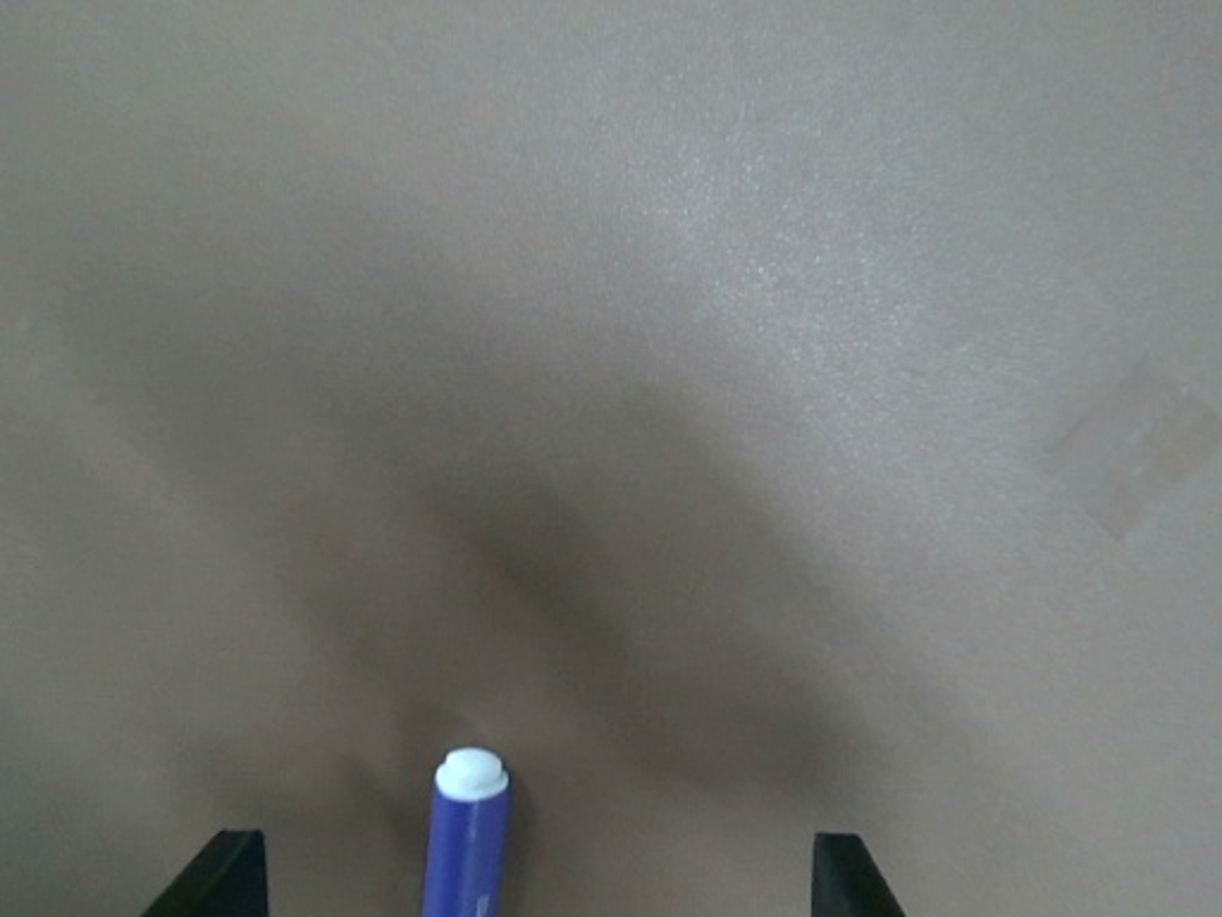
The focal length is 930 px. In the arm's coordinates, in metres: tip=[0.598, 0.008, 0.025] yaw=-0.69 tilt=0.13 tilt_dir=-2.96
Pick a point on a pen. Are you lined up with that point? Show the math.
Pen: at (464, 913)
Spot straight below the gripper: (562, 774)
Offset right in the image ≈ -0.020 m
Offset up in the image ≈ -0.027 m
Image right, in the arm's axes = (cos(yaw), sin(yaw)) = (cos(-0.69), sin(-0.69)) = (0.771, -0.637)
Image up, in the arm's axes = (-sin(yaw), cos(yaw)) = (0.637, 0.771)
Move = offset right * image right + offset up * image up = -0.020 * (0.771, -0.637) + (-0.027) * (0.637, 0.771) = (-0.033, -0.008) m
New position = tip + move = (0.598, 0.008) + (-0.033, -0.008) = (0.565, 0.000) m
Distance to move = sqrt((-0.033)^2 + (-0.008)^2) = 0.034 m
Lined up (within 0.02 m)? 0.034 >= 0.02, so no
